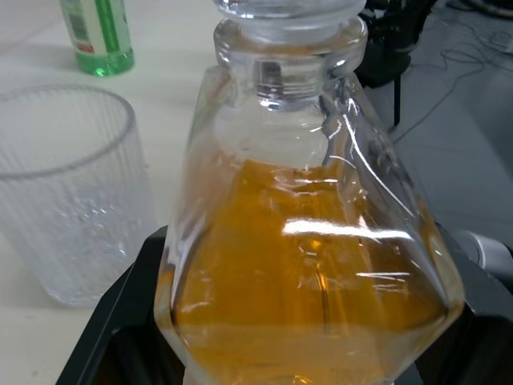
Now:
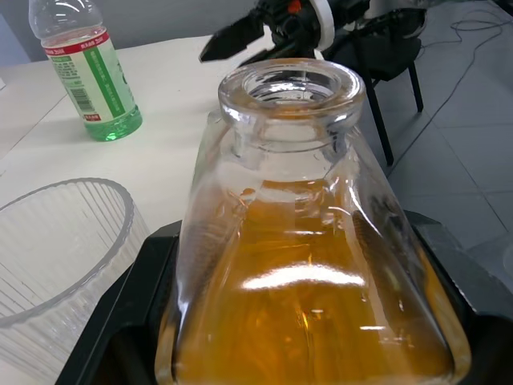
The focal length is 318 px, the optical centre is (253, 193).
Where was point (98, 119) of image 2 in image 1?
[92, 50]
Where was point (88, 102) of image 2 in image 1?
[84, 31]
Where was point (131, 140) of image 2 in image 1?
[120, 81]
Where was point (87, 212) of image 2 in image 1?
[84, 121]
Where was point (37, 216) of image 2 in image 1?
[37, 113]
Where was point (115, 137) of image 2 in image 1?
[103, 74]
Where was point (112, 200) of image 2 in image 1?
[111, 114]
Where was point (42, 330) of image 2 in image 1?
[43, 198]
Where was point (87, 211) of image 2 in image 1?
[84, 120]
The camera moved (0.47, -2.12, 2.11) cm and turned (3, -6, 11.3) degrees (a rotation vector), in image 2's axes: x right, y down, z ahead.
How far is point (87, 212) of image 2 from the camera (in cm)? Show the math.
In image 1: (84, 121)
Lens distortion: small
With the camera's turn undone = (84, 121) rotated by (-3, 6, -11.3) degrees = (117, 171)
Parallax in y = 171 - 212 = -41 px
Pixels from centre = 171 - 193 = -22 px
Depth = (focal length · move down - pixels from centre · move ahead) / parallax = (318 · (-2.12) - (-22) · 2.11) / (-41) = (-674.16 - (-46.42)) / (-41) = -627.74 / (-41) = 15.3 cm
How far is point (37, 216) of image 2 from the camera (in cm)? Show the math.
In image 1: (37, 113)
Lens distortion: small
With the camera's turn undone = (37, 113) rotated by (-3, 6, -11.3) degrees = (75, 172)
Parallax in y = 172 - 216 = -44 px
Pixels from centre = 172 - 193 = -21 px
Depth = (focal length · move down - pixels from centre · move ahead) / parallax = (318 · (-2.12) - (-21) · 2.11) / (-44) = (-674.16 - (-44.31)) / (-44) = -629.85 / (-44) = 14.3 cm
